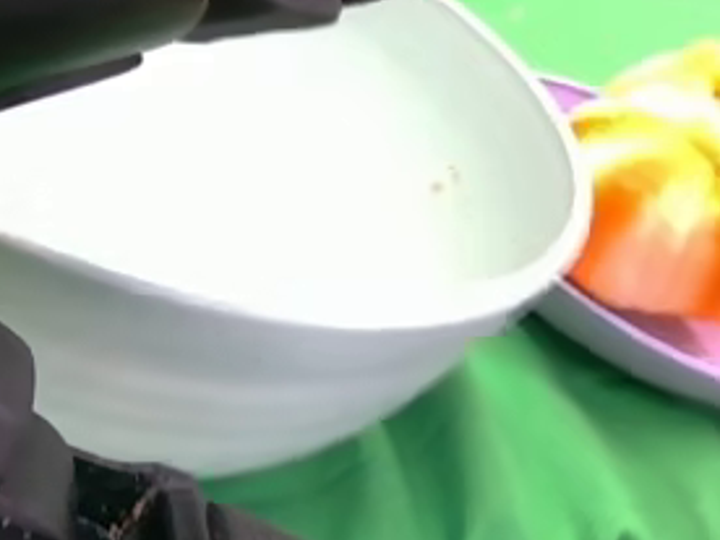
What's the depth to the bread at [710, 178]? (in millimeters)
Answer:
About 370 mm.
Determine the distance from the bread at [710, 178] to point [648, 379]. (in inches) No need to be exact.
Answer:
About 3 in.
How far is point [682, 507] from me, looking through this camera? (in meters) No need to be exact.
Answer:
About 0.32 m.
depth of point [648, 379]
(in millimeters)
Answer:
About 348 mm.
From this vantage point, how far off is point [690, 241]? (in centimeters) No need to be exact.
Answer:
About 36 cm.
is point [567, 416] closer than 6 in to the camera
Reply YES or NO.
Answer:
NO.
